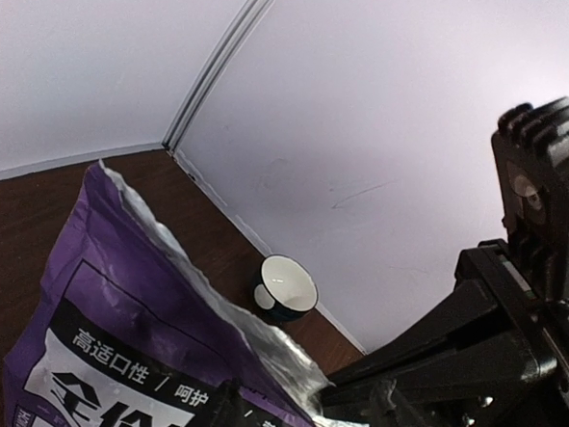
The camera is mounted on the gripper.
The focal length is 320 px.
Is the bag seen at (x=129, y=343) to the gripper's left or to its right?
=> Left.
Still short of the small dark cup after the jaws advance 60 cm straight ahead?
=> No.
how far forward must the claw go to be level with the bag
=> ~2 cm.
Which way should the end effector shift to line up with the small dark cup, left or right?
=> Left.
